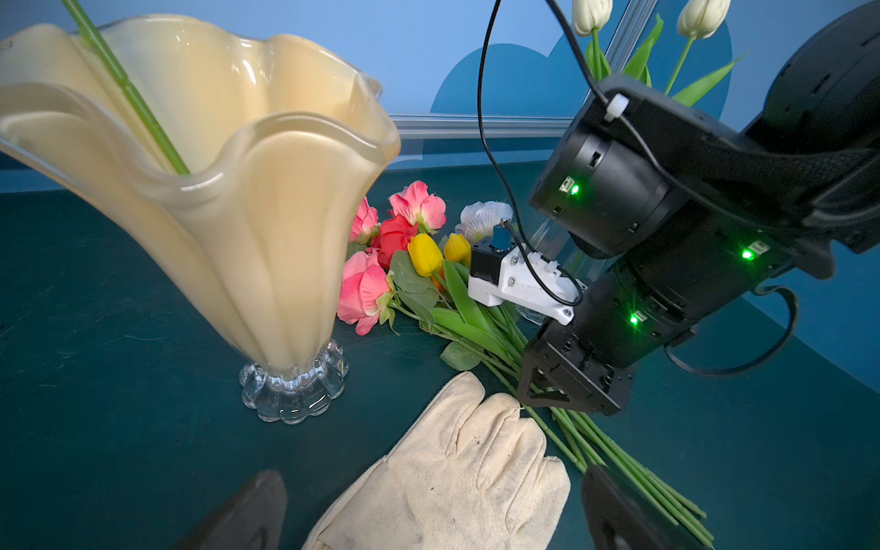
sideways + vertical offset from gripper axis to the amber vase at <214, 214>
It's 7.2 cm to the left and 6.4 cm up.
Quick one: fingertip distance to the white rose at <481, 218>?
I'd put it at 35.3 cm.
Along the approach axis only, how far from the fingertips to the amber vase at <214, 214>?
That'd be 3.9 cm.
